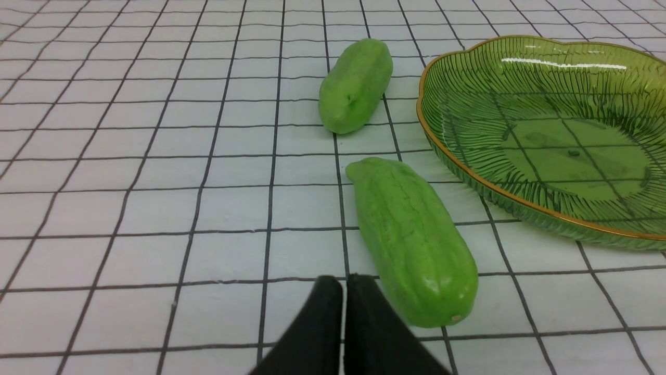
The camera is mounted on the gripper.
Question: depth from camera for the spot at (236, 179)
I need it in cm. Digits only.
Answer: 33

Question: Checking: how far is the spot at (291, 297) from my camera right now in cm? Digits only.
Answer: 26

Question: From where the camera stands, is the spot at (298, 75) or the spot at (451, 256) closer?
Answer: spot at (451, 256)

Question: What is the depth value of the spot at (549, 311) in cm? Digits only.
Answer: 26

